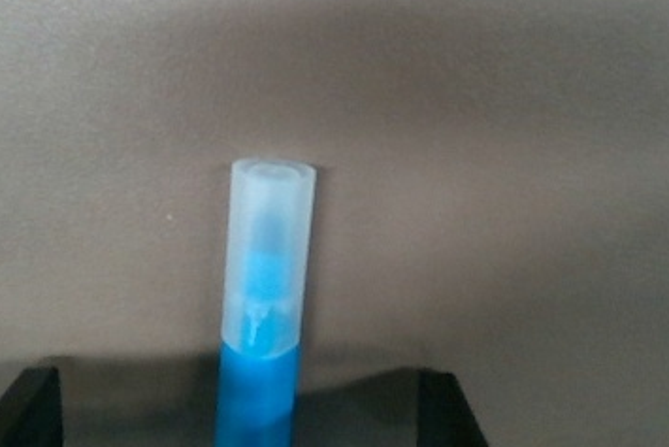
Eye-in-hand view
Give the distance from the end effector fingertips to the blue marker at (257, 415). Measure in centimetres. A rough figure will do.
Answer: 2
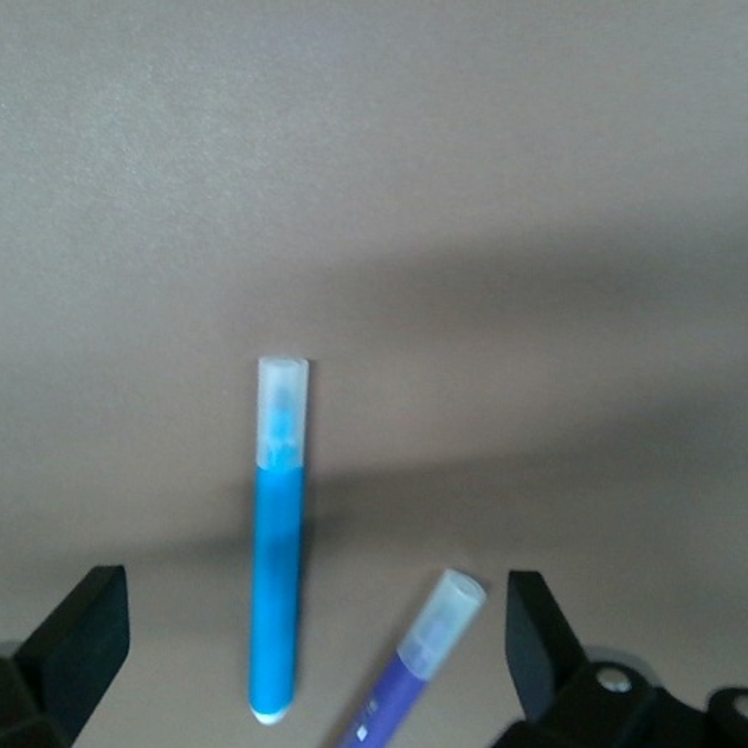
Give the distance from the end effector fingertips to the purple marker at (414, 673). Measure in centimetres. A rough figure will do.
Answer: 9
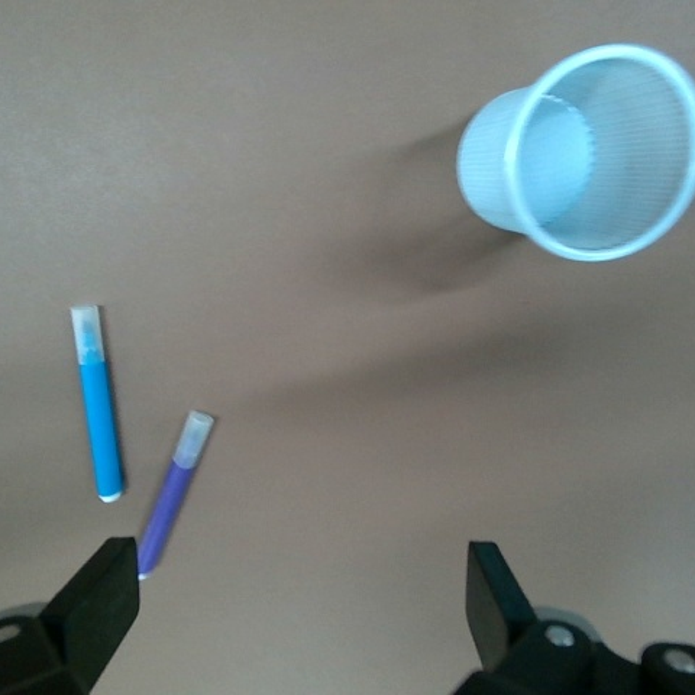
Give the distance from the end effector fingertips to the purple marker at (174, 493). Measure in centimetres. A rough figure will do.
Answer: 24
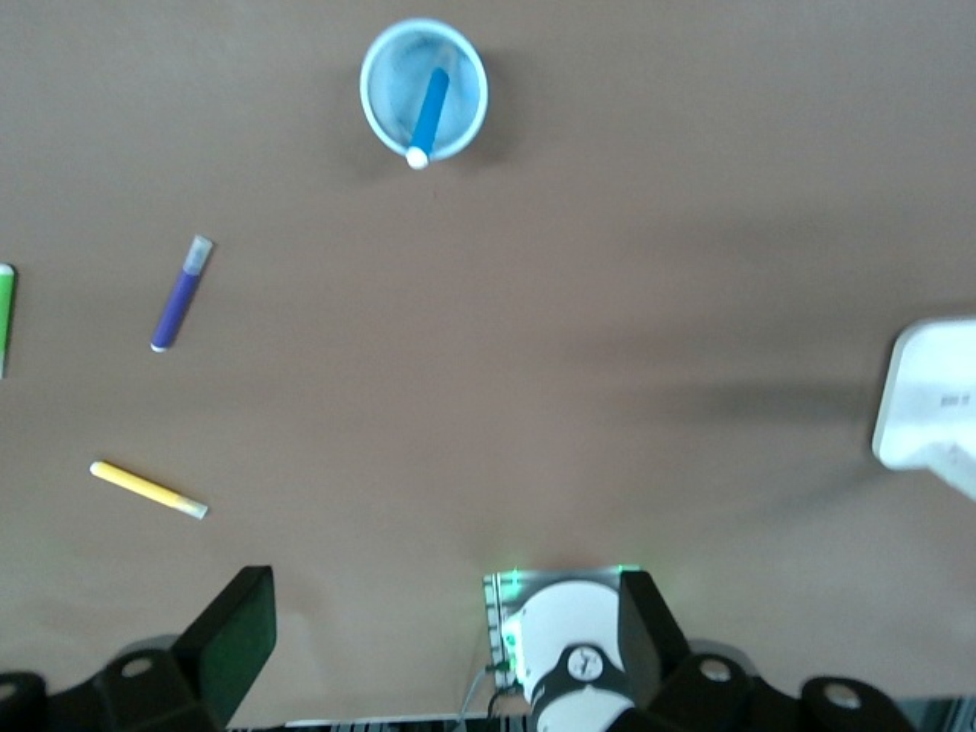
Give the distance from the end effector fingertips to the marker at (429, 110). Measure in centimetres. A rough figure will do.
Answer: 38
